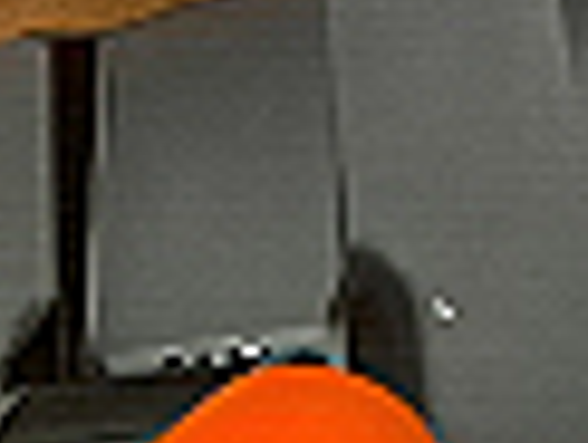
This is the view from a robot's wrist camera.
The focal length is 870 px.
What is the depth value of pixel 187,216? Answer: Approximately 21 in.
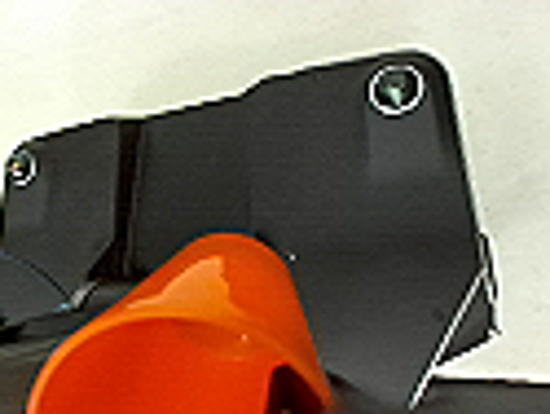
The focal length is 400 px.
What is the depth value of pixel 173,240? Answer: Approximately 21 in.
